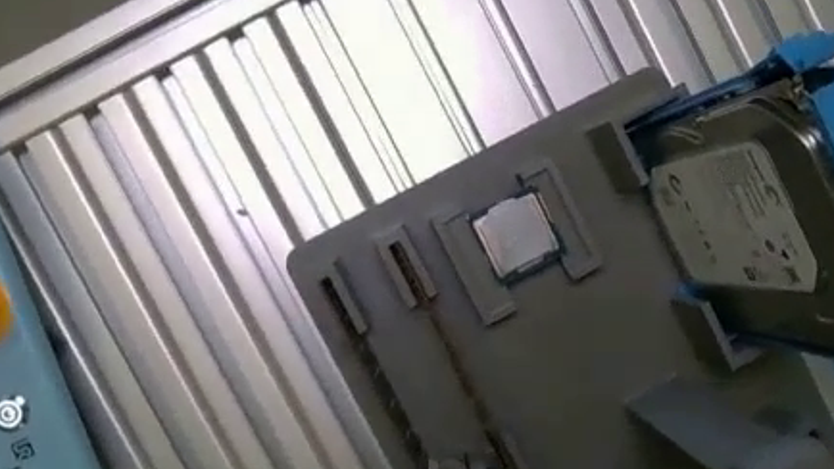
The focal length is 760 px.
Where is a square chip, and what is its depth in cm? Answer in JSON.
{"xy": [517, 239], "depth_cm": 35.9}
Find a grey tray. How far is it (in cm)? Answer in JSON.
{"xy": [562, 375], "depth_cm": 37.4}
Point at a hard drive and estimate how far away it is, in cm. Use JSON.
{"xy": [763, 231], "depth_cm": 27.7}
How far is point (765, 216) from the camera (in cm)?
27.0
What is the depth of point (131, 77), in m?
0.367
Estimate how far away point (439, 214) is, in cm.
36.2
